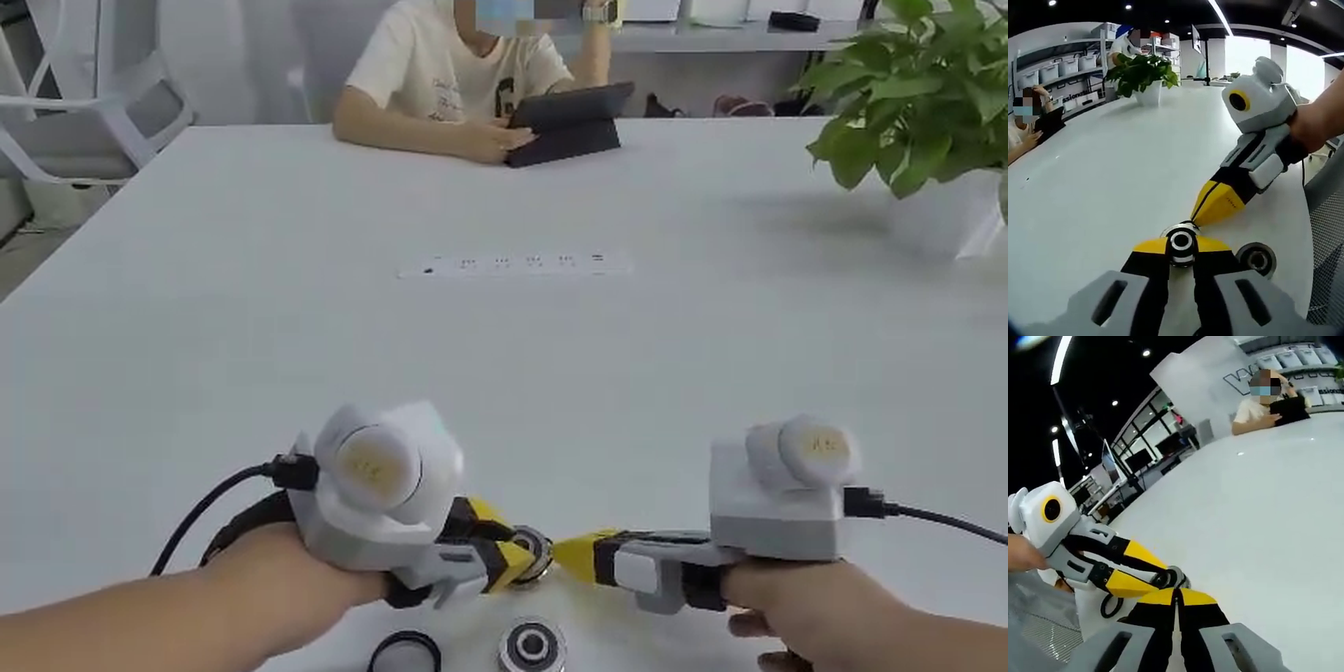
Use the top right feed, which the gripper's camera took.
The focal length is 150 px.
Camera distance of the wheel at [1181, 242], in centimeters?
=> 12 centimeters
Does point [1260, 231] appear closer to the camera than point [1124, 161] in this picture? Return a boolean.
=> true
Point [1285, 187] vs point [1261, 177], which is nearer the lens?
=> point [1261, 177]
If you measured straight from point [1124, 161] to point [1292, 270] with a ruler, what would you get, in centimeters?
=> 31 centimeters
